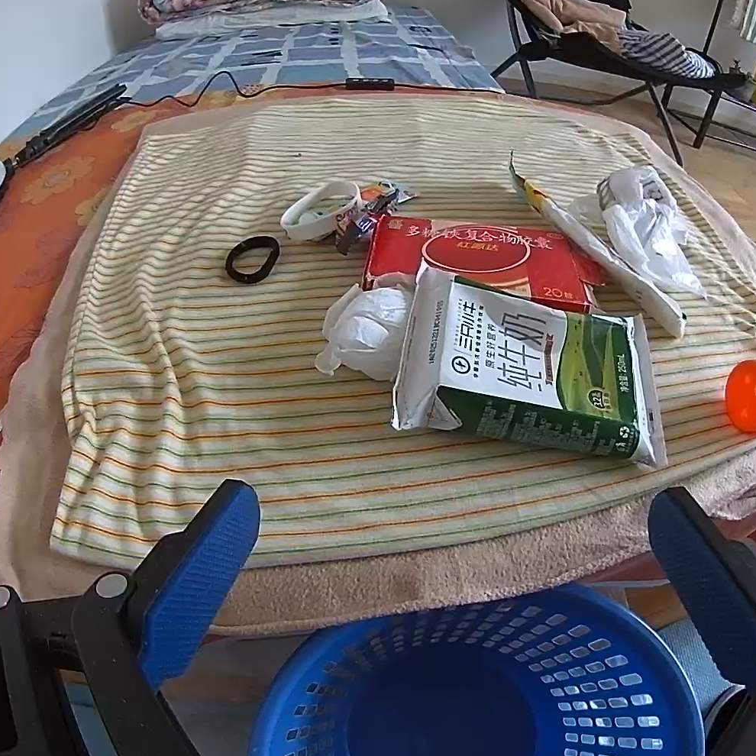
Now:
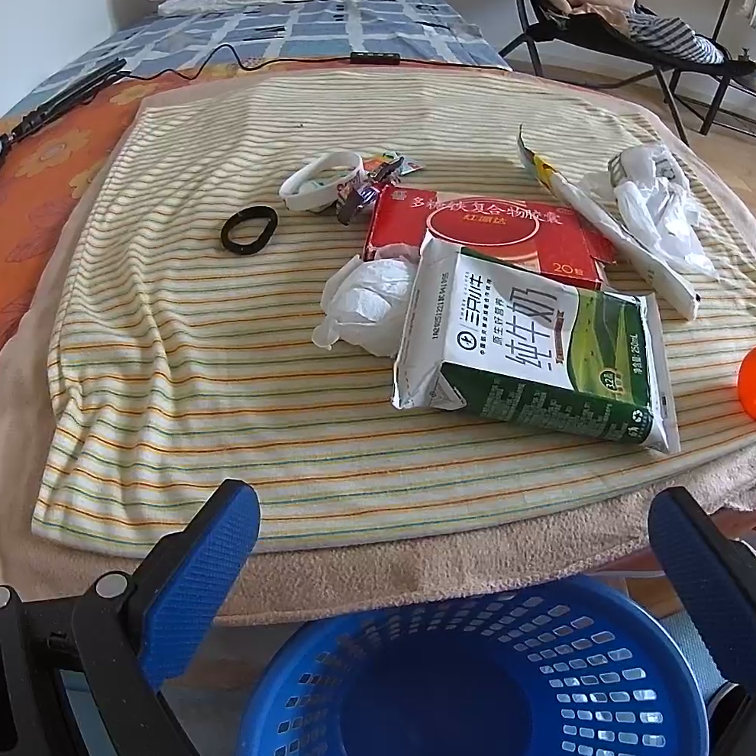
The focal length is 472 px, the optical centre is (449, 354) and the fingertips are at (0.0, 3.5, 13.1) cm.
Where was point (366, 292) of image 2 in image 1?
[365, 321]
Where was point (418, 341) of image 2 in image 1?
[415, 366]
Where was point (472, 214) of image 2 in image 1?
[465, 242]
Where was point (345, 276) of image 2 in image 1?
[345, 304]
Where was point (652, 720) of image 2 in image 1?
[650, 724]
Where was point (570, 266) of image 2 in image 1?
[559, 290]
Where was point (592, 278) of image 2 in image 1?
[581, 301]
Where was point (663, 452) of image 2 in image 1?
[650, 465]
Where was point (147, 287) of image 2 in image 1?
[156, 315]
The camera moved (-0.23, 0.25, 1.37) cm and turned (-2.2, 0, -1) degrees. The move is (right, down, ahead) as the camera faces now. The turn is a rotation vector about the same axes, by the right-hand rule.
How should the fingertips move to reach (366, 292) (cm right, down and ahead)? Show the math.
Match in image 1: (365, 321)
Lens distortion: small
Without the rotation = (365, 321) rotated by (2.2, 0, 1) degrees = (365, 301)
Disparity in y = 301 - 292 = 9 px, too small to triangulate
Depth by eye ≈ 21.5 cm
Right of the camera = (x - centre x) · depth / focal length = (366 - 449) · 21.5 / 472 = -3.8 cm
Down from the camera = (y - centre y) · depth / focal length = (292 - 354) · 21.5 / 472 = -2.8 cm
From the fingertips = (right, down, depth) - fingertips = (-3.8, -2.8, 21.5) - (0.0, 3.5, 13.1) = (-3.8, -6.3, 8.4) cm
Between the fingers? no
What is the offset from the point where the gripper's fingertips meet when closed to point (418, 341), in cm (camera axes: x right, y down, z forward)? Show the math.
Match in image 1: (415, 366)
Lens distortion: small
Without the rotation = (415, 366) rotated by (2.2, 0, 1) degrees = (415, 347)
Disparity in y = 347 - 341 = 6 px, too small to triangulate
Depth by eye ≈ 20.7 cm
Right of the camera = (x - centre x) · depth / focal length = (418 - 449) · 20.7 / 472 = -1.4 cm
Down from the camera = (y - centre y) · depth / focal length = (341 - 354) · 20.7 / 472 = -0.6 cm
From the fingertips = (right, down, depth) - fingertips = (-1.4, -0.6, 20.7) - (0.0, 3.5, 13.1) = (-1.4, -4.1, 7.6) cm
Between the fingers? no
